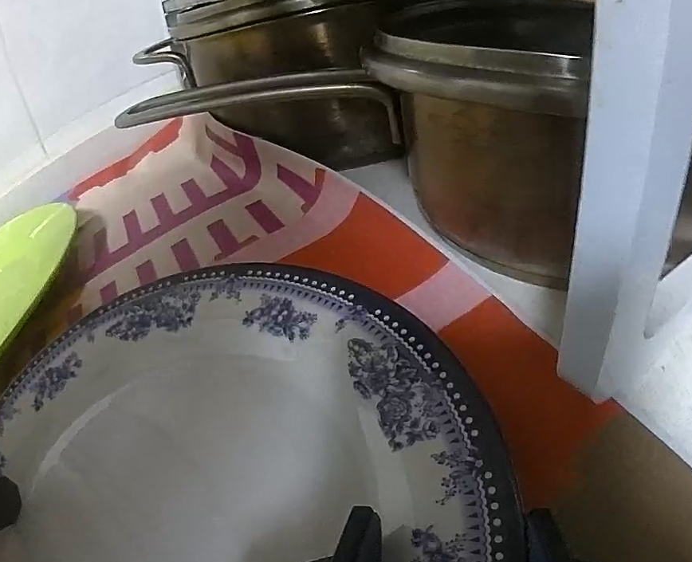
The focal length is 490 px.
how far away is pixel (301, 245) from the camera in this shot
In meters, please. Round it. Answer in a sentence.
Pixel (301, 245) sits 0.23 m from the camera.
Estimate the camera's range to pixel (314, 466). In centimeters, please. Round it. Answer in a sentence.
The distance between the lens and pixel (314, 466) is 13 cm.
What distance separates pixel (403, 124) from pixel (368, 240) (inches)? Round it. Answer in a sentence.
Measured in 3D, the distance from pixel (403, 124) to pixel (368, 240) is 2 in.
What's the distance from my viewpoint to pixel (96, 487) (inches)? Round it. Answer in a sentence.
Seen from the camera, pixel (96, 487) lies at a depth of 6 in.
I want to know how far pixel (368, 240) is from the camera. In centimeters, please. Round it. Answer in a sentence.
Pixel (368, 240) appears at a camera distance of 21 cm.
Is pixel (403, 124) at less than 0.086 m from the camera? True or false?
False
